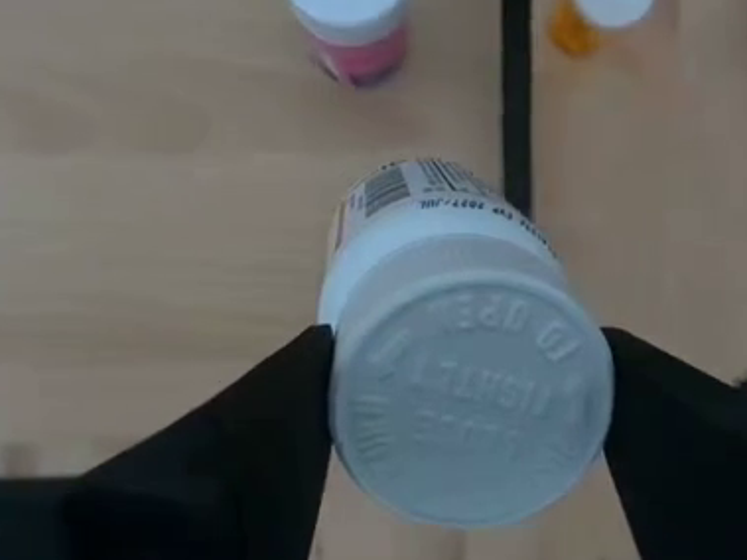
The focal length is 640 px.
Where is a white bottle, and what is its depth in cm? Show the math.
Location: (458, 367)
Edges: (334, 356), (598, 327)
Apparent size = sqrt((598 - 334)^2 + (356 - 327)^2) = 266 px
Physical size: about 3.8 cm
Distance = focal length * physical size / apparent size = 640 * 3.8 / 266 = 9.1 cm
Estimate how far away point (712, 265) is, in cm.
41.9
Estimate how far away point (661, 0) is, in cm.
41.8
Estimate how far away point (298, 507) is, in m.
0.082
